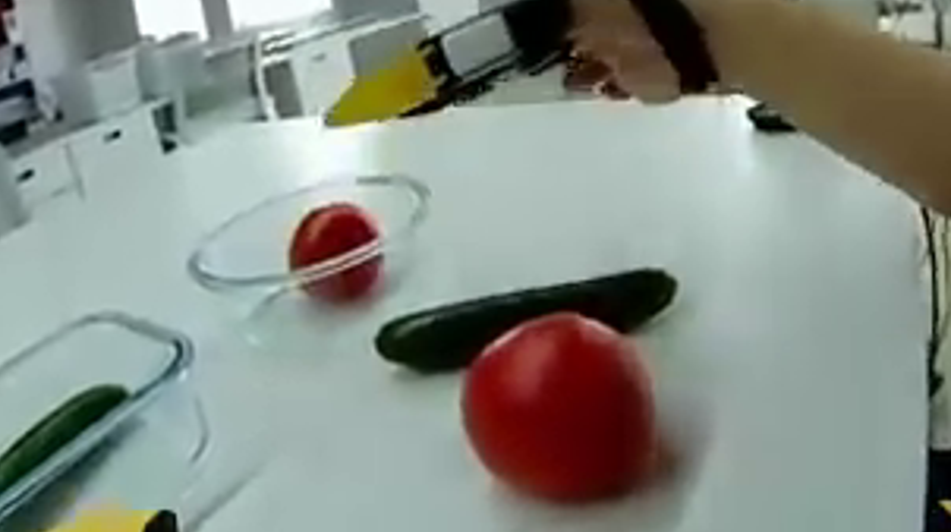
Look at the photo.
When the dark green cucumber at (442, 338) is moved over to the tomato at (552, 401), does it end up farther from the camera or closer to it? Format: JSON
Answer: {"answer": "closer"}
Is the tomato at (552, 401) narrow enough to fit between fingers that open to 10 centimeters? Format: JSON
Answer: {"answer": true}
